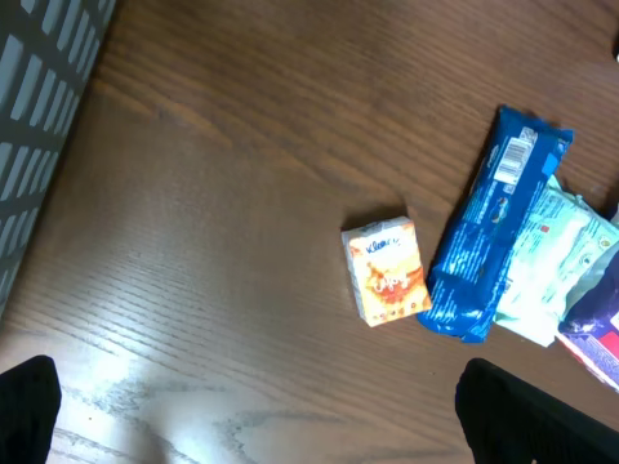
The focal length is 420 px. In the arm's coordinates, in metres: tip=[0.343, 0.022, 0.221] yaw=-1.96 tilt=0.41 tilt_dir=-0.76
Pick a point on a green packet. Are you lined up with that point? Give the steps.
Green packet: at (566, 237)
Going straight down, the gripper lands at: (206, 254)
Gap right in the image ≈ 0.277 m
Gap up in the image ≈ 0.017 m
Image right, in the arm's axes = (cos(yaw), sin(yaw)) = (cos(-1.96), sin(-1.96)) = (-0.379, -0.925)
Image up, in the arm's axes = (-sin(yaw), cos(yaw)) = (0.925, -0.379)
Move = gap right × image right + gap up × image up = 0.277 × (-0.379, -0.925) + 0.017 × (0.925, -0.379) = (-0.089, -0.263) m
Goal = tip + move = (0.343, 0.022) + (-0.089, -0.263) = (0.254, -0.241) m
Length of the move = √((-0.089)² + (-0.263)²) = 0.278 m
Lined up (within 0.02 m)? 0.278 ≥ 0.02, so no
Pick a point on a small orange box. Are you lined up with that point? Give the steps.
Small orange box: at (379, 244)
Going straight down, the gripper lands at: (206, 254)
Gap right in the image ≈ 0.126 m
Gap up in the image ≈ 0.012 m
Image right, in the arm's axes = (cos(yaw), sin(yaw)) = (cos(-1.96), sin(-1.96)) = (-0.379, -0.925)
Image up, in the arm's axes = (-sin(yaw), cos(yaw)) = (0.925, -0.379)
Move = gap right × image right + gap up × image up = 0.126 × (-0.379, -0.925) + 0.012 × (0.925, -0.379) = (-0.037, -0.121) m
Goal = tip + move = (0.343, 0.022) + (-0.037, -0.121) = (0.306, -0.099) m
Length of the move = √((-0.037)² + (-0.121)²) = 0.127 m
Lined up (within 0.02 m)? 0.127 ≥ 0.02, so no
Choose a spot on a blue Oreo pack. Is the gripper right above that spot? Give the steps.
Blue Oreo pack: at (529, 146)
Going straight down, the gripper lands at: (206, 254)
Gap right in the image ≈ 0.242 m
Gap up in the image ≈ 0.086 m
Image right, in the arm's axes = (cos(yaw), sin(yaw)) = (cos(-1.96), sin(-1.96)) = (-0.379, -0.925)
Image up, in the arm's axes = (-sin(yaw), cos(yaw)) = (0.925, -0.379)
Move = gap right × image right + gap up × image up = 0.242 × (-0.379, -0.925) + 0.086 × (0.925, -0.379) = (-0.012, -0.256) m
Goal = tip + move = (0.343, 0.022) + (-0.012, -0.256) = (0.331, -0.234) m
Length of the move = √((-0.012)² + (-0.256)²) = 0.256 m
Lined up (within 0.02 m)? 0.256 ≥ 0.02, so no
